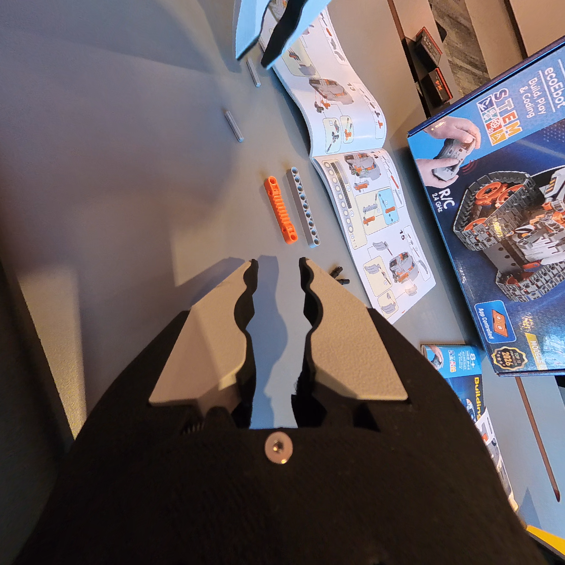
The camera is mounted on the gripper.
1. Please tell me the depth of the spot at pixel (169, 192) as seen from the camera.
about 16 centimeters
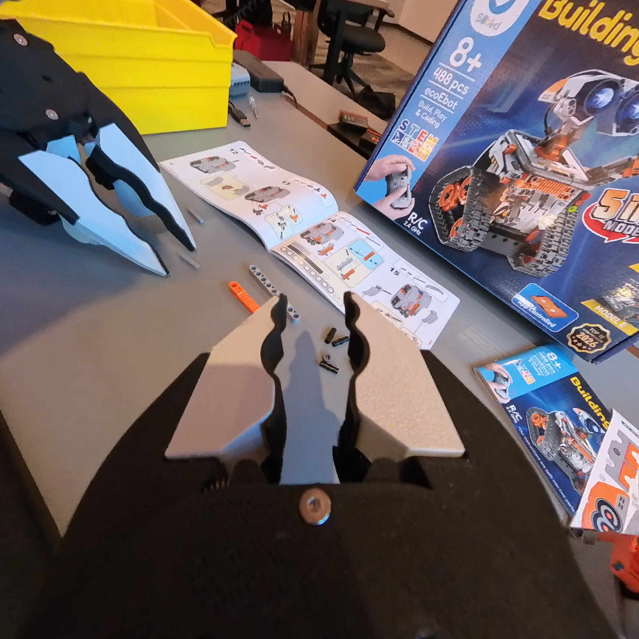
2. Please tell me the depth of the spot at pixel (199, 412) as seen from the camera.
about 7 centimeters
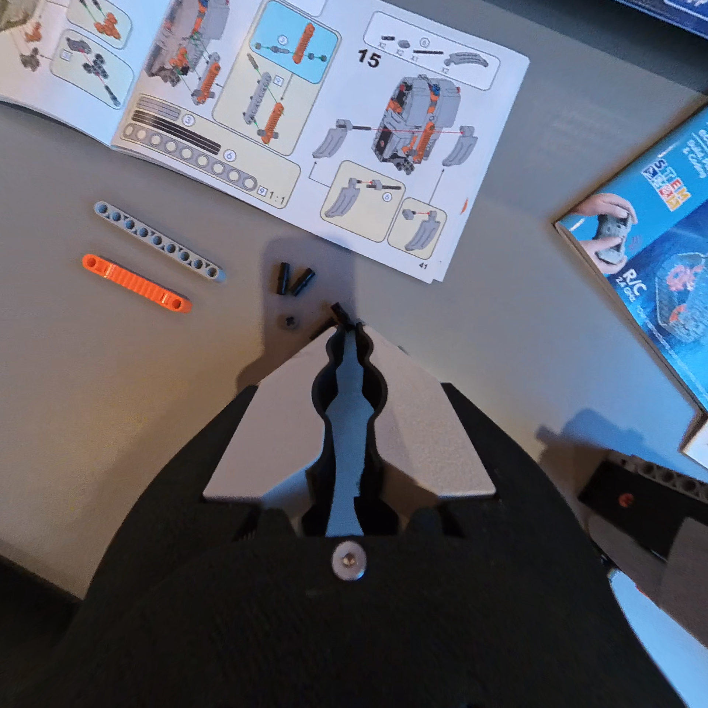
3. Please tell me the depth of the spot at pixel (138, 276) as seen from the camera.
about 15 centimeters
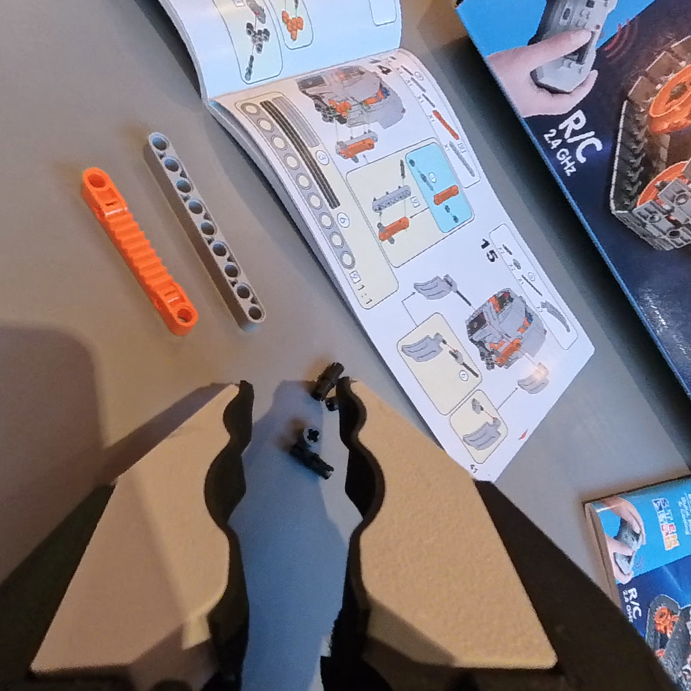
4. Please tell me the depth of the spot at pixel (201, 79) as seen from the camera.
about 19 centimeters
